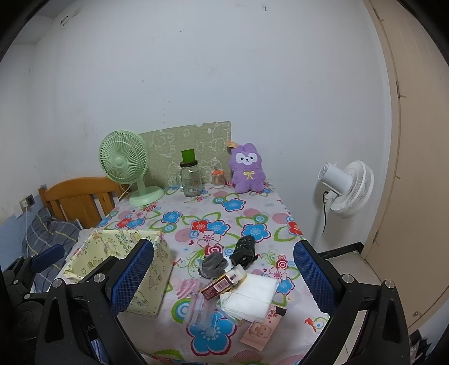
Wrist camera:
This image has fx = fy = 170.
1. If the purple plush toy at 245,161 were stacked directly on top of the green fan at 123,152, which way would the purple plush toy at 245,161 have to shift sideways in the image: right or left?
Left.
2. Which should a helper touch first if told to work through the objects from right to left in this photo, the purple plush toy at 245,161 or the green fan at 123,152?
The purple plush toy.
